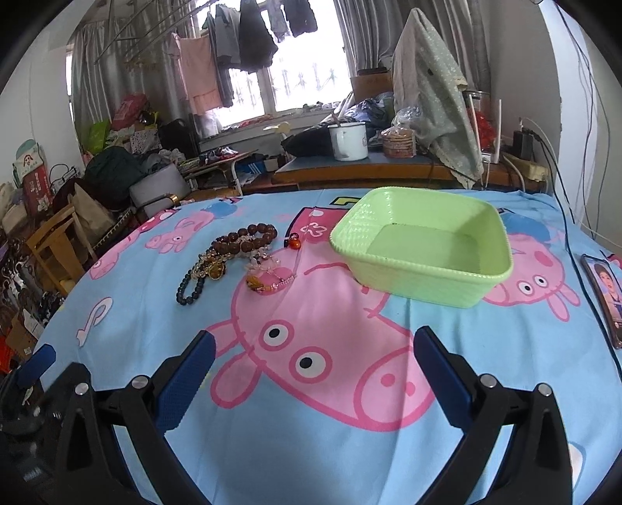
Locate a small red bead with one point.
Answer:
(294, 243)

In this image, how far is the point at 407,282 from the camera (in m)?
0.192

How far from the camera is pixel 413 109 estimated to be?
0.439 m

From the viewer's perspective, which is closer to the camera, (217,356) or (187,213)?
(217,356)

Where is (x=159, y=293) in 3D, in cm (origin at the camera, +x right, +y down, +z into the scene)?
(-22.0, 4.1, 28.7)

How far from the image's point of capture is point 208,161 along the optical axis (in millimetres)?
1620

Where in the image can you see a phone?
(605, 299)

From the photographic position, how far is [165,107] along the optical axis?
1694 mm

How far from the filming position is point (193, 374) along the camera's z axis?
0.083 metres

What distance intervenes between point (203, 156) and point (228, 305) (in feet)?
6.081

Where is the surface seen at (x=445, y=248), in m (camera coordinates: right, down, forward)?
(0.162, -0.020, 0.260)

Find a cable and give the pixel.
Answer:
(570, 250)

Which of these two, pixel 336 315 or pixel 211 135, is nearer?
pixel 336 315

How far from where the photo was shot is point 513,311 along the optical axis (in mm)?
165

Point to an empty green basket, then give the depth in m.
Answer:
(424, 253), 0.261 m

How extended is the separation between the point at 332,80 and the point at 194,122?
1297 millimetres

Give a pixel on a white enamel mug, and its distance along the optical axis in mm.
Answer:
[348,142], 482 mm

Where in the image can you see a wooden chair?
(55, 241)

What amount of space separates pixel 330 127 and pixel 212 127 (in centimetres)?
183.8

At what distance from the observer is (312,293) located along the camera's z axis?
0.797ft

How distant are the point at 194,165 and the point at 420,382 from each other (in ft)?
6.759

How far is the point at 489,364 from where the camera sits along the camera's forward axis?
137 millimetres
